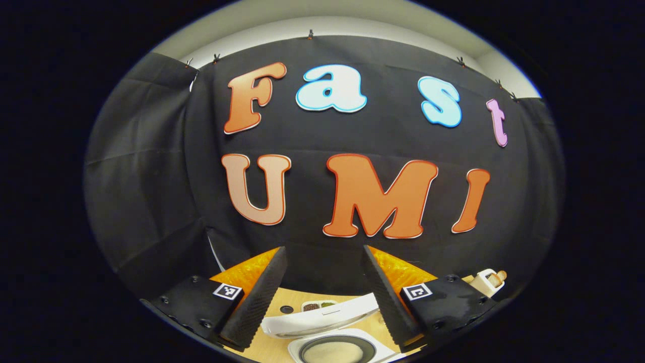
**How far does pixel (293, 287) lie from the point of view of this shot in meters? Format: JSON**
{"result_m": 0.641}

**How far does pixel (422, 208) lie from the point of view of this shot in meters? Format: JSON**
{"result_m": 0.460}

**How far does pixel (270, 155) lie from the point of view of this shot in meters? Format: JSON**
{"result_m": 0.511}

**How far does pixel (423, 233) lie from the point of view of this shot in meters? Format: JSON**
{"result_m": 0.479}

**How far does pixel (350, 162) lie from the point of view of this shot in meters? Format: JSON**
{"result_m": 0.469}

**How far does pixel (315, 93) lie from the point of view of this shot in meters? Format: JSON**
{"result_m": 0.451}

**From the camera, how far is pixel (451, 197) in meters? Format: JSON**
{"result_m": 0.437}

